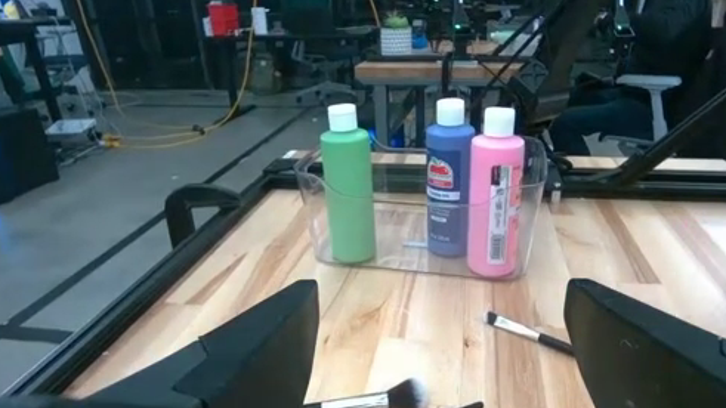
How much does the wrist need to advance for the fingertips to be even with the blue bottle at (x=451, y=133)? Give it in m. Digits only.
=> 0.353
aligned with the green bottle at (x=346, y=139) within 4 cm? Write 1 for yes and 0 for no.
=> 0
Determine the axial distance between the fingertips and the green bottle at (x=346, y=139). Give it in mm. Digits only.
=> 363
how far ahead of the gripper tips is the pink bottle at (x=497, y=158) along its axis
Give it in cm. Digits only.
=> 31.8
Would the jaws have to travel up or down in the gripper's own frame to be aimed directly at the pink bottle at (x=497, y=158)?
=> down
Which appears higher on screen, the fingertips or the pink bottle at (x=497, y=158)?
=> the pink bottle at (x=497, y=158)
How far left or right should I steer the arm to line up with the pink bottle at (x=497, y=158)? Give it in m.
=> 0.068 to the right
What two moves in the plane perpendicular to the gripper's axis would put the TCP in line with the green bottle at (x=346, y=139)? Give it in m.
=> 0.070 to the left and 0.032 down
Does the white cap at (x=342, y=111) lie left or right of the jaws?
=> left
